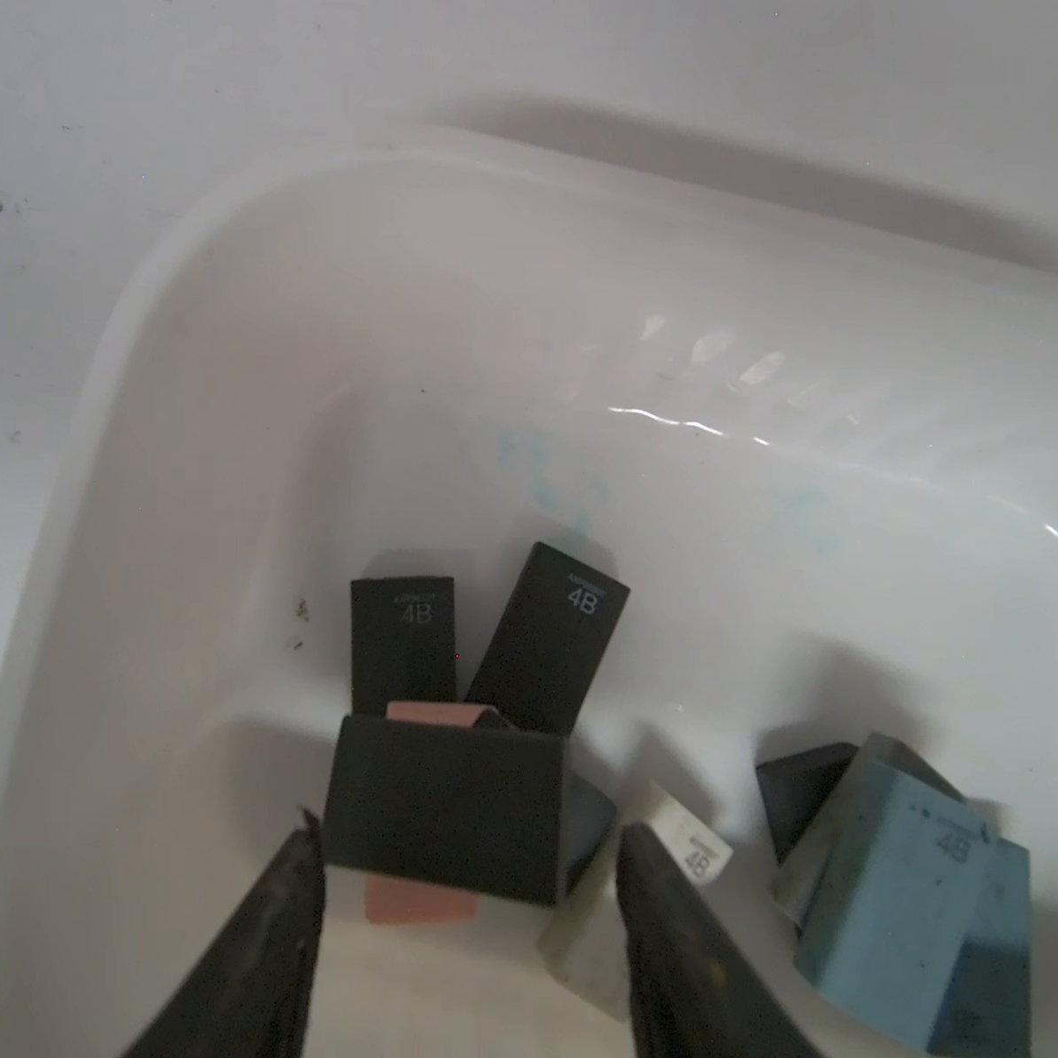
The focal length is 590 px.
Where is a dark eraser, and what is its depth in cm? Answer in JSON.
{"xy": [564, 607], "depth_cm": 14.2}
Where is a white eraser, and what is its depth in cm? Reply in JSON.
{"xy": [582, 942], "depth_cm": 13.1}
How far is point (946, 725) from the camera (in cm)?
15.1
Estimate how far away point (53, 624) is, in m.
0.09
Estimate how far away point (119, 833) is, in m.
0.11
